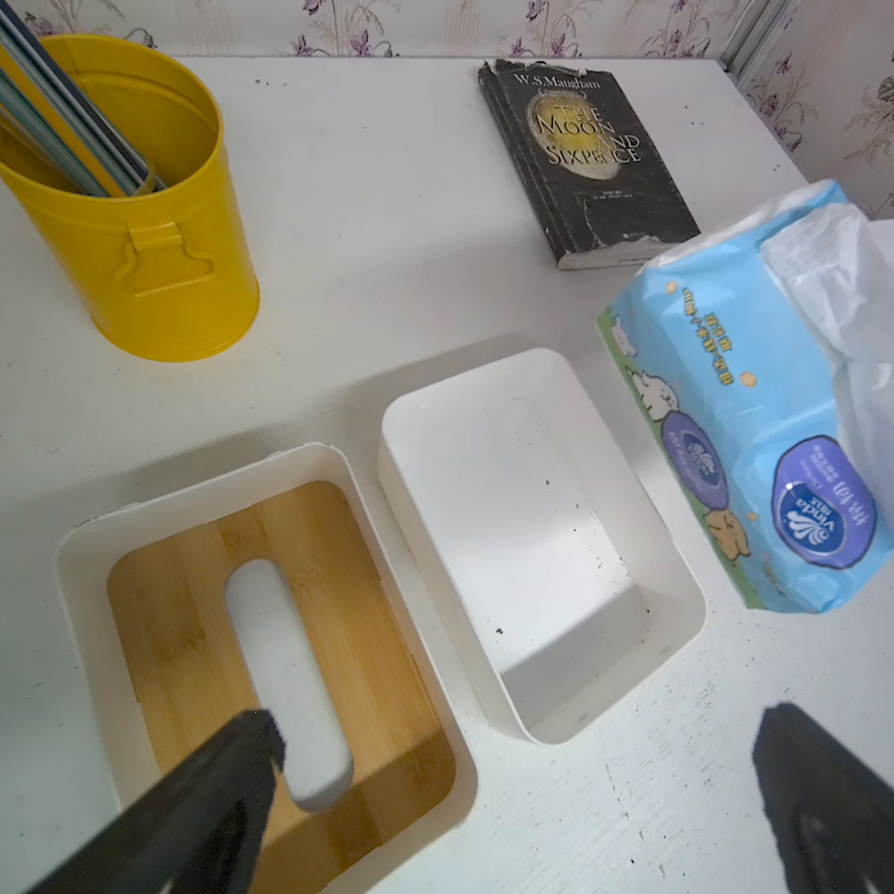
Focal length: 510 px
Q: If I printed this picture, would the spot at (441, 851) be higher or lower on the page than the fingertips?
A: lower
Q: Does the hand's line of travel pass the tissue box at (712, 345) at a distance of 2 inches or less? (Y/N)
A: N
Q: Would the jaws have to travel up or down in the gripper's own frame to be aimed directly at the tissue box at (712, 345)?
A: up
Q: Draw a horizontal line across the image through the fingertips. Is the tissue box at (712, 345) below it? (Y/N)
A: N
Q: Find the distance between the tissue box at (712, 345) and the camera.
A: approx. 7.0 inches
